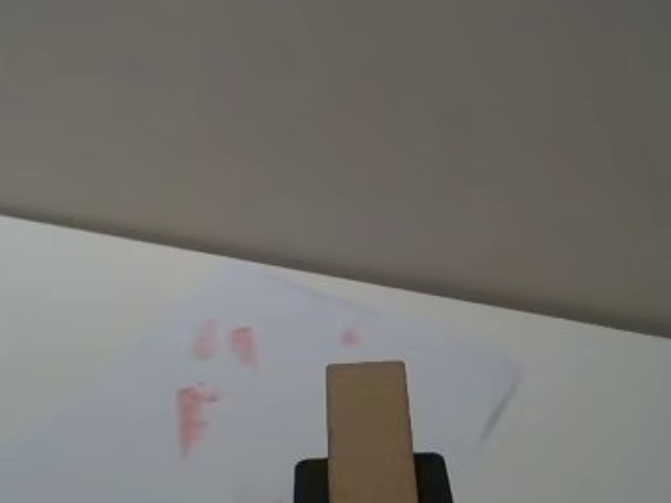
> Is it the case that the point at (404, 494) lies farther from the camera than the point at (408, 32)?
no
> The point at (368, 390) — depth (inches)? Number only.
6.6
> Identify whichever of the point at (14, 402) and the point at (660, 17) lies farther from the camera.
point at (14, 402)
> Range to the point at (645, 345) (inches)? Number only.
14.7
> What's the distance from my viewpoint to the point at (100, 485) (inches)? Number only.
13.6
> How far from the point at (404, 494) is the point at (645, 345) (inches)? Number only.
10.4
